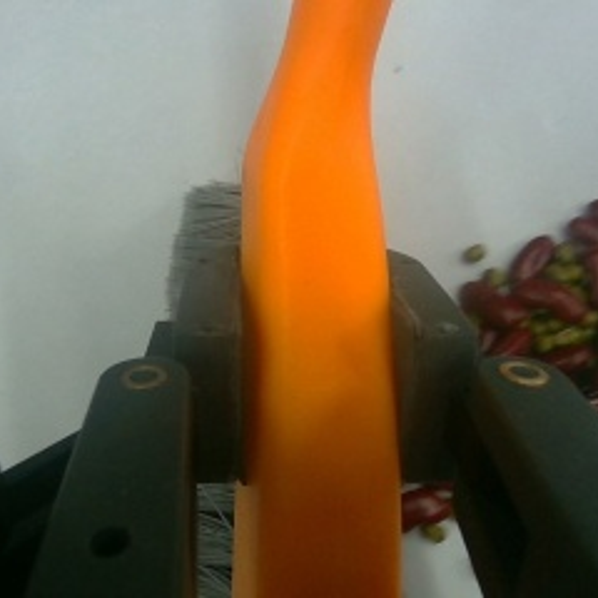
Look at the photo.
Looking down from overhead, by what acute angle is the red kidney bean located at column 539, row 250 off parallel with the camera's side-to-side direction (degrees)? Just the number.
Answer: 44
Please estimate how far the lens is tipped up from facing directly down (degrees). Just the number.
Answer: 15
